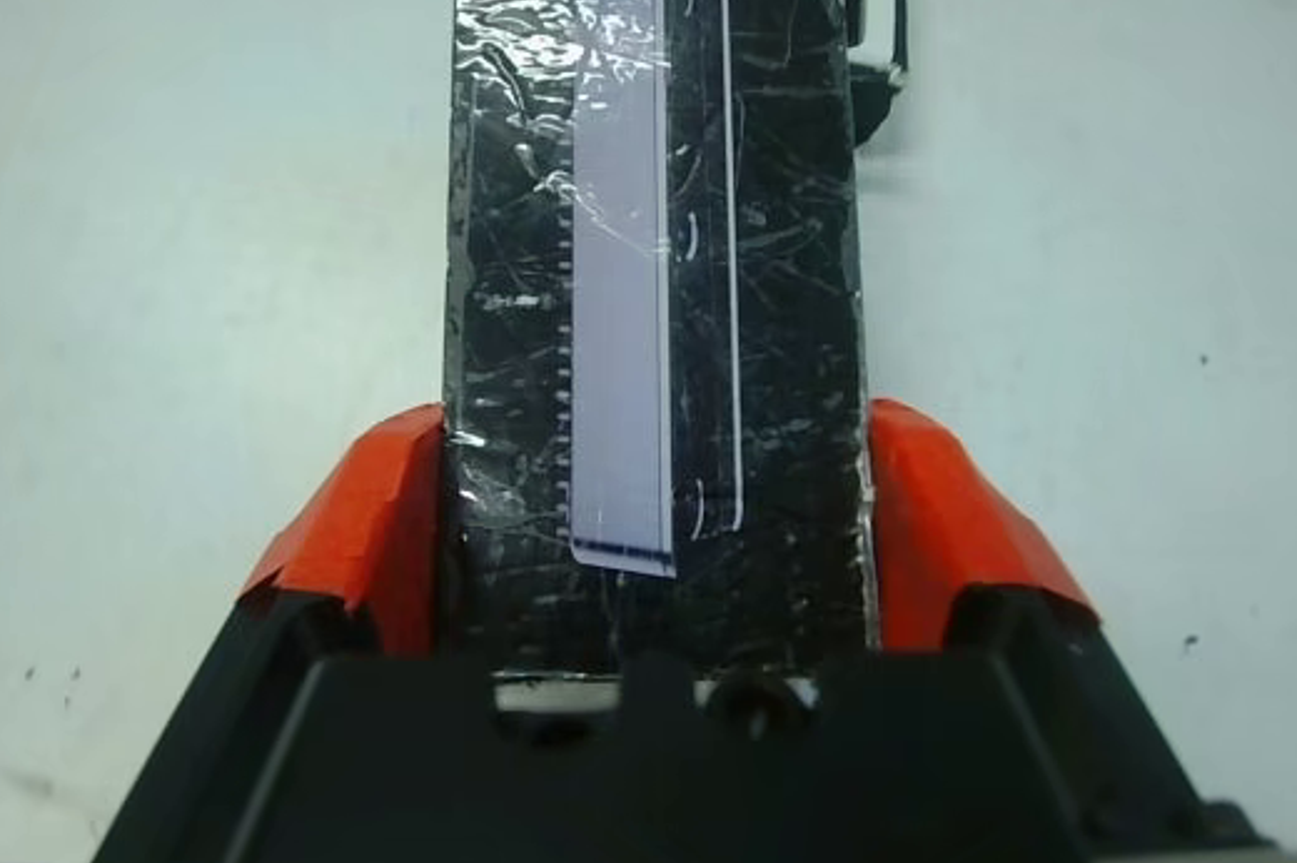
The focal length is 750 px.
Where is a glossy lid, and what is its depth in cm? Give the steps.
Pixel: (652, 235)
Edges: (450, 274), (856, 268)
Size in the image = √((856 - 450)² + (274 - 268)²) = 406 px
True size ≈ 6.4 cm
Distance = focal length × true size / size in the image = 750 × 6.4 / 406 = 11.8 cm
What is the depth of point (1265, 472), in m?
0.175
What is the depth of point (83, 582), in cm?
15.5
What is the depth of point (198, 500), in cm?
16.3
